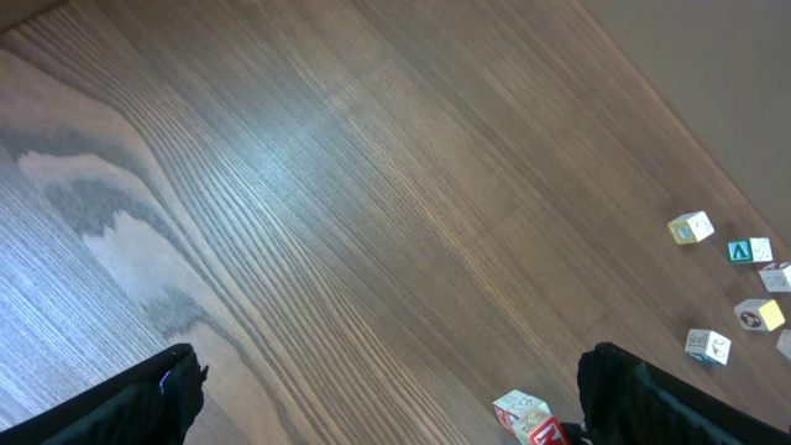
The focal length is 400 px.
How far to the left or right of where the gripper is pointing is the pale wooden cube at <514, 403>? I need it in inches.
About 4.7 inches right, I think.
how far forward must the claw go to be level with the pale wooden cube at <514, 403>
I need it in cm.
Roughly 20.8 centimeters ahead of the tips.
